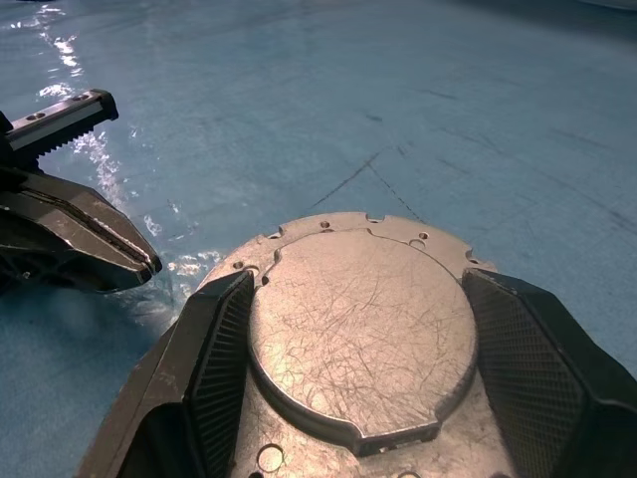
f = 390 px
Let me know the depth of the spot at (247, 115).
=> 0.291 meters.
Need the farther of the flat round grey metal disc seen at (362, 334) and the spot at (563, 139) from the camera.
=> The spot at (563, 139).
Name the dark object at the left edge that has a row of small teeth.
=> Part of a toothed mechanical device
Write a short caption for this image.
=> Robot hardware over a blue surface
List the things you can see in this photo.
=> A scratched round metal plate between black ridged parts, a dark toothed mechanism at the left, and a blue surface.
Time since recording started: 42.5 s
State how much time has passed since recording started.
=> 42.5 seconds have passed since recording started.
